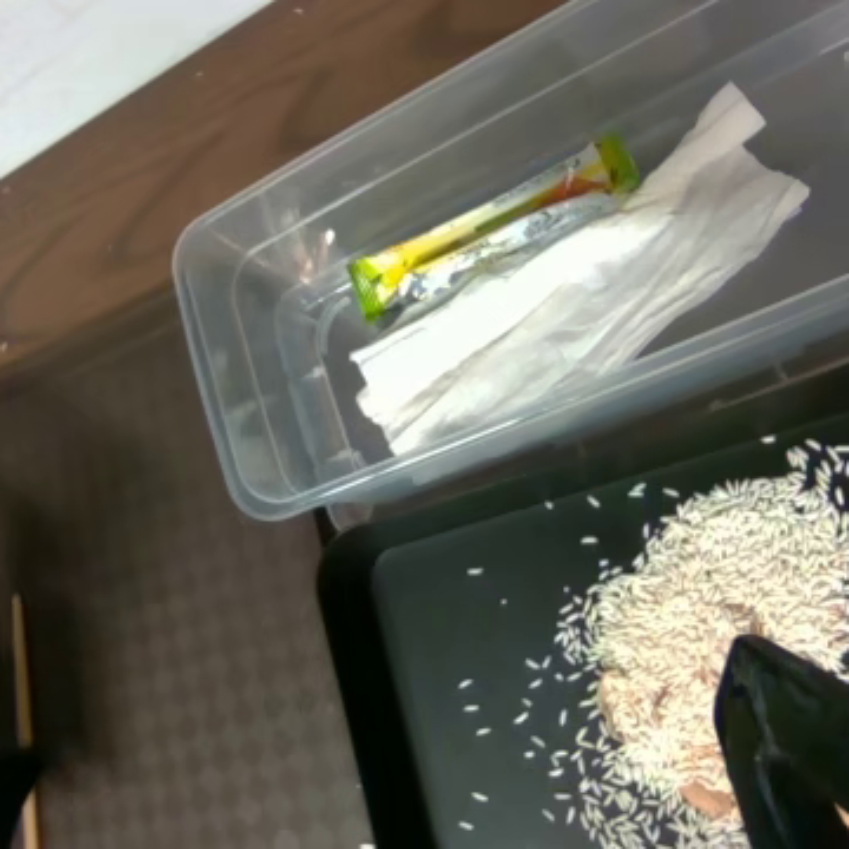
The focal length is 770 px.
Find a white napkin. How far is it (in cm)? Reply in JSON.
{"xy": [550, 321], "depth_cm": 34.0}
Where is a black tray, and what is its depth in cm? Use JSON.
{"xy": [402, 593], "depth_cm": 36.2}
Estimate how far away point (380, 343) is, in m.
0.359
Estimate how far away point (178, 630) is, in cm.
40.6
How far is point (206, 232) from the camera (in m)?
0.323
